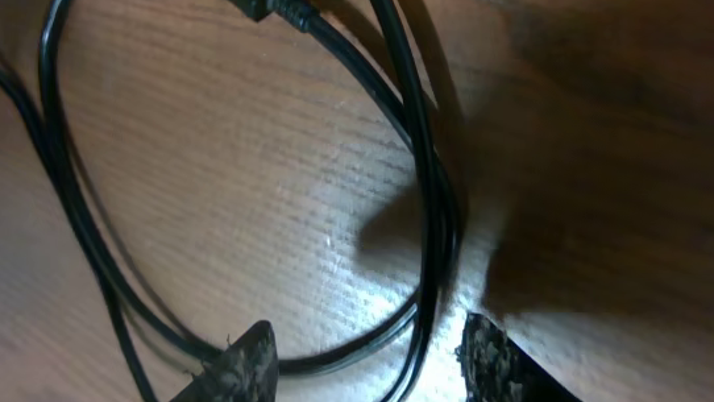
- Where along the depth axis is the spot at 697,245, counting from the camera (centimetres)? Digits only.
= 8.1
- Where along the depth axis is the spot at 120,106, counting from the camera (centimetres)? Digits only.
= 13.5
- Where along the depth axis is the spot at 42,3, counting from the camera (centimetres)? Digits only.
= 13.7
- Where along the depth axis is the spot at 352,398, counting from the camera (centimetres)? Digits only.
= 12.8
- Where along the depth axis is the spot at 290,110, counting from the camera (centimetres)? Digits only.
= 11.0
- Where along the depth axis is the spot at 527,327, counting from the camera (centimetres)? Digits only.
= 9.9
